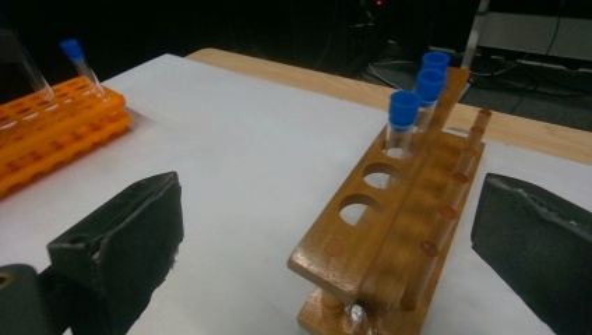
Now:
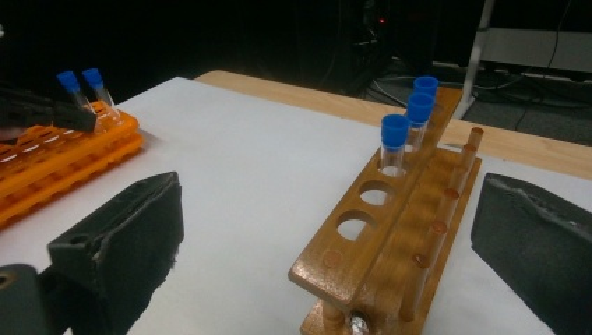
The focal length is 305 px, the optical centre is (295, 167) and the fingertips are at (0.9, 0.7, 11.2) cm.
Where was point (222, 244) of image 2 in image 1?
[216, 231]
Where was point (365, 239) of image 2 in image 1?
[370, 225]
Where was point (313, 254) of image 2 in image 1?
[314, 241]
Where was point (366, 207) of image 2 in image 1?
[370, 191]
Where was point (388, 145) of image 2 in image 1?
[396, 124]
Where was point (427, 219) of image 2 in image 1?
[430, 205]
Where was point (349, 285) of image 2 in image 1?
[354, 274]
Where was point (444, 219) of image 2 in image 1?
[451, 205]
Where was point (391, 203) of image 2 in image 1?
[397, 186]
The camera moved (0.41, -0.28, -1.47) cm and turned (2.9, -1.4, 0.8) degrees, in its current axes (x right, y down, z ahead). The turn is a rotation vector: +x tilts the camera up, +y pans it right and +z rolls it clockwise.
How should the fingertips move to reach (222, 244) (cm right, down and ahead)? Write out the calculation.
Match in image 1: (216, 231)
Lens distortion: small
With the camera's turn undone = (216, 231) rotated by (-2.9, 1.4, -0.8) degrees = (224, 248)
Shift in y = 248 − 244 = 4 px, too small to triangulate
Depth ≈ 28.0 cm
Right of the camera = (x − centre x) × depth ÷ focal length = (222 − 295) × 28.0 ÷ 305 = -6.7 cm
Down from the camera = (y − centre y) × depth ÷ focal length = (244 − 167) × 28.0 ÷ 305 = 7.1 cm
From the fingertips = (right, down, depth) − fingertips = (-6.7, 7.1, 28.0) − (0.9, 0.7, 11.2) = (-7.6, 6.4, 16.8) cm
Between the fingers? no
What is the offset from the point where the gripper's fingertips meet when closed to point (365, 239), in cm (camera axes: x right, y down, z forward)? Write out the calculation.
Match in image 1: (370, 225)
Lens distortion: small
With the camera's turn undone = (370, 225) rotated by (-2.9, 1.4, -0.8) degrees = (380, 240)
Shift in x = 380 − 365 = 15 px
Pixels from centre = 380 − 295 = 85 px
Depth = (focal length × move right − pixels from centre × move ahead) ÷ shift = (305 × 0.41 − 85 × (-1.47)) ÷ 15 = (125.05 − (-124.95)) ÷ 15 = 250 ÷ 15 = 16.7 cm
Right of the camera = (x − centre x) × depth ÷ focal length = (365 − 295) × 16.7 ÷ 305 = 3.8 cm
Down from the camera = (y − centre y) × depth ÷ focal length = (239 − 167) × 16.7 ÷ 305 = 3.9 cm
From the fingertips = (right, down, depth) − fingertips = (3.8, 3.9, 16.7) − (0.9, 0.7, 11.2) = (2.9, 3.2, 5.5) cm
Between the fingers? no
